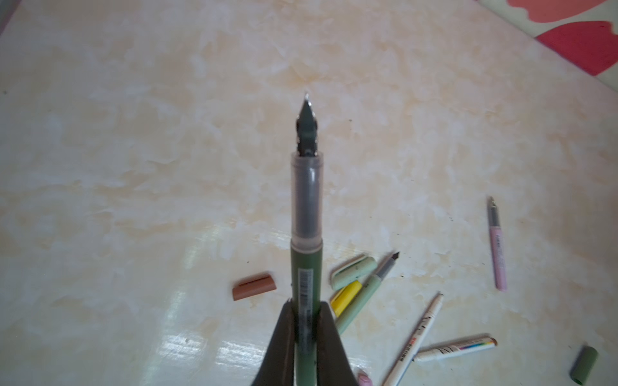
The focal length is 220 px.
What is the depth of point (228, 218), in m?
0.223
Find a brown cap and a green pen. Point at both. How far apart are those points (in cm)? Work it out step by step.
Brown cap: pixel (262, 284), depth ≈ 21.7 cm
Green pen: pixel (301, 287), depth ≈ 7.6 cm
Offset across the image ≈ 7.1 cm
Depth offset = 21.7 − 7.6 = 14.1 cm
Straight-line distance = √(offset across the image² + depth offset²) = √(7.1² + 14.1²) = 15.8 cm
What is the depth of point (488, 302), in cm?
29.8
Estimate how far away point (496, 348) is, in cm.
29.3
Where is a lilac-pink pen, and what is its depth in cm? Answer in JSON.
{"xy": [494, 221], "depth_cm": 31.1}
